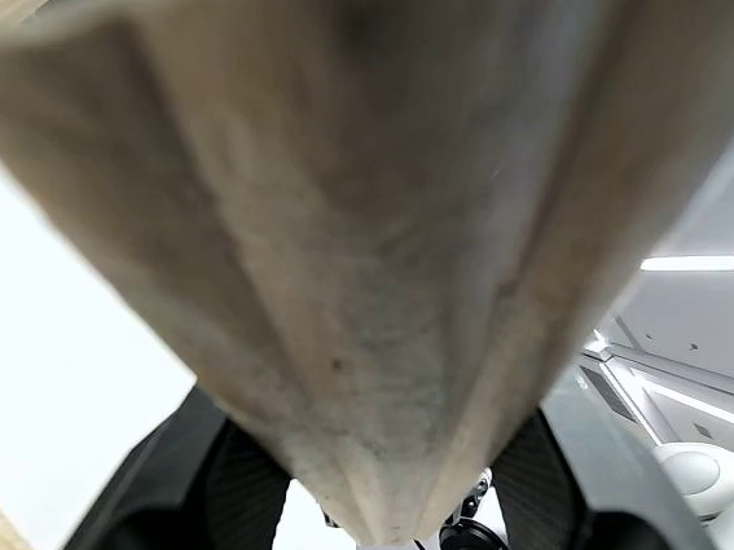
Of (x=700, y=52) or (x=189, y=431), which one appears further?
(x=189, y=431)

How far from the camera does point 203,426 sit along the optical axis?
0.06 m

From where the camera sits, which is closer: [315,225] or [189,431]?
[315,225]

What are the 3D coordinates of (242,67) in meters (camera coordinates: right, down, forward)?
(-0.009, -0.015, 0.031)

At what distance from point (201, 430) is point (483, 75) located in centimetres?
5.9

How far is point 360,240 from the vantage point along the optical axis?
38 millimetres

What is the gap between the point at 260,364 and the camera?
2.03 inches

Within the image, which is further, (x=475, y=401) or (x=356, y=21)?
(x=475, y=401)

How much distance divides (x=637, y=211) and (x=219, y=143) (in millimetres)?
39

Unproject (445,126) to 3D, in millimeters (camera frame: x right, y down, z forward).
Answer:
(6, -12, 32)

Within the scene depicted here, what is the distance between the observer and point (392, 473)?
0.07m

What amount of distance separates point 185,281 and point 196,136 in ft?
0.05

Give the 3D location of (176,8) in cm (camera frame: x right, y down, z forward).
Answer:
(-1.3, -1.8, 2.9)

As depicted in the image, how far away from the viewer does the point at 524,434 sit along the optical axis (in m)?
0.06

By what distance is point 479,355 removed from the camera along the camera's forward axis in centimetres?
4.9

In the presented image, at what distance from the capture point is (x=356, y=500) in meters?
0.08

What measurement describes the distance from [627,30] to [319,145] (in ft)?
0.08

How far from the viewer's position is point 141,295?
0.148 feet

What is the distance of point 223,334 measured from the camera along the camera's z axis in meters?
0.05

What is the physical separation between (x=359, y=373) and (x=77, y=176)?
0.04m

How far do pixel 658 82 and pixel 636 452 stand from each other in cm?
4.7
